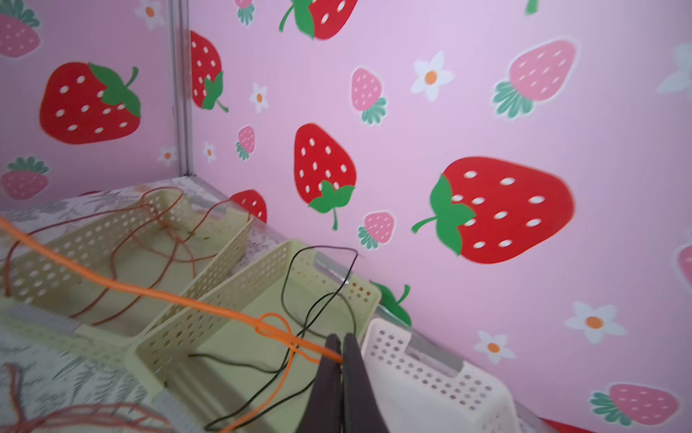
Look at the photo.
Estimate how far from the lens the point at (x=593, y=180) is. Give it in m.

0.313 m

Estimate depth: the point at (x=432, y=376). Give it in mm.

374 mm

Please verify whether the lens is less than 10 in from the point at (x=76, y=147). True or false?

False

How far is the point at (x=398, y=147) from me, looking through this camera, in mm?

436 mm

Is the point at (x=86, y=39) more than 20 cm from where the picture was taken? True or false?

True

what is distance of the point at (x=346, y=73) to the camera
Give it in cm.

44.9 cm

